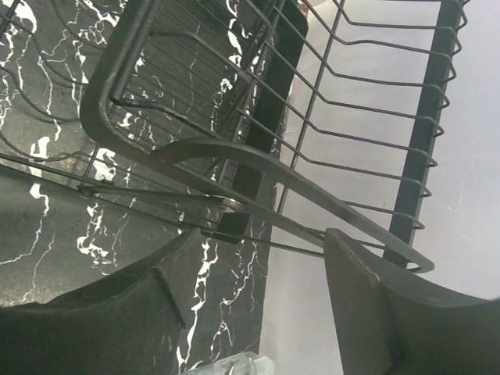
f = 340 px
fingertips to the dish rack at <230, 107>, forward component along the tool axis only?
26.7 centimeters.
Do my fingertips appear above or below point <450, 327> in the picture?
In the picture, the fingertips are above point <450, 327>.
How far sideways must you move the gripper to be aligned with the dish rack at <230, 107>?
Roughly 3.3 centimeters left for the dish rack at <230, 107>.
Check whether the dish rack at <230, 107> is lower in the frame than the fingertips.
No.
